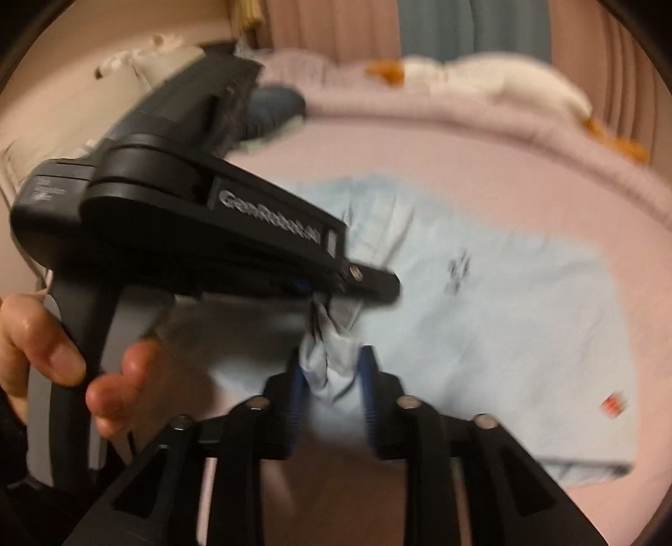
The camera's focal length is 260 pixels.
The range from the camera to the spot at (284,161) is 35 cm.
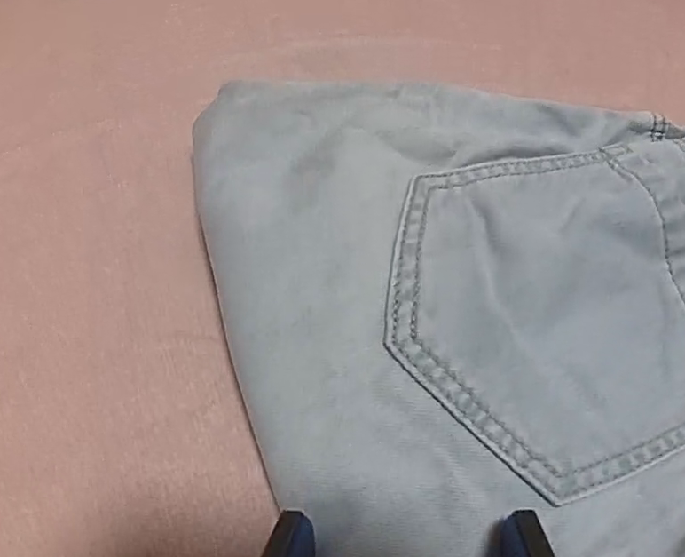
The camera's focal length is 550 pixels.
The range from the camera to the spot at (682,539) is 10 cm.
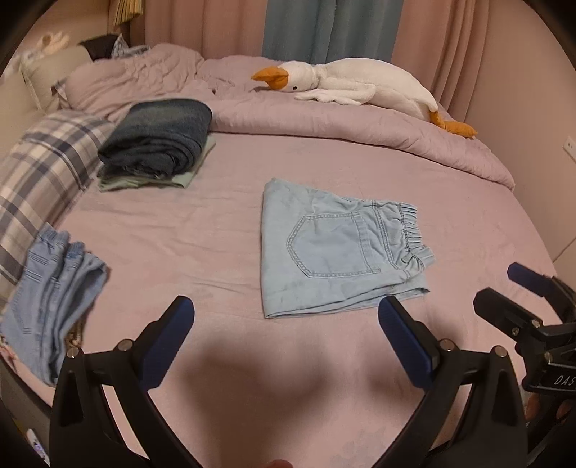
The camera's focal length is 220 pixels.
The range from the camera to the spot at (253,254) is 27 cm.
